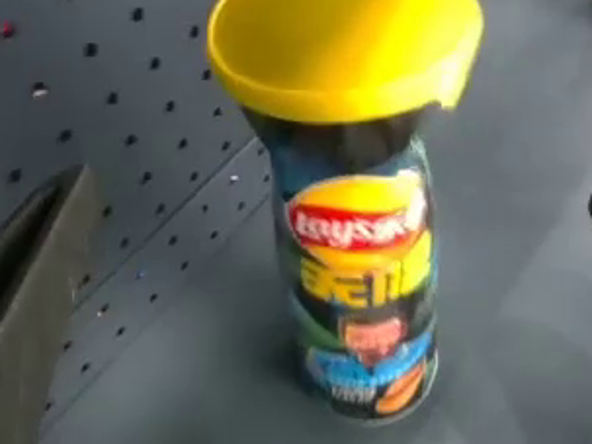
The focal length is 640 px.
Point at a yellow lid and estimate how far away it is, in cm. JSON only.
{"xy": [346, 22], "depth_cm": 15.5}
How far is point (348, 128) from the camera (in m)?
0.154
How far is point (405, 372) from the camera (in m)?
0.260
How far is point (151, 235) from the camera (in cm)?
33.8
